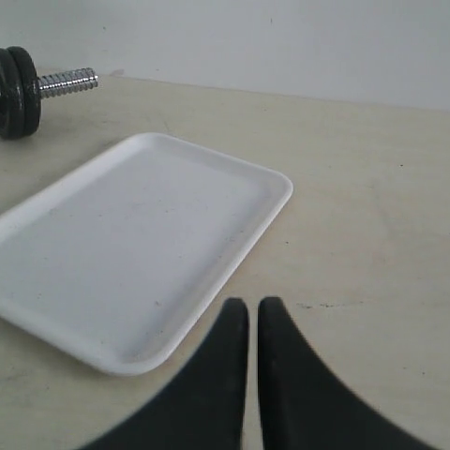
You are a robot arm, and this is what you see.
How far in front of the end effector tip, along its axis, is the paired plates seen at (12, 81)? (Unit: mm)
365
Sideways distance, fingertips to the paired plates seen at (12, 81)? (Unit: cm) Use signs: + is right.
-23.3
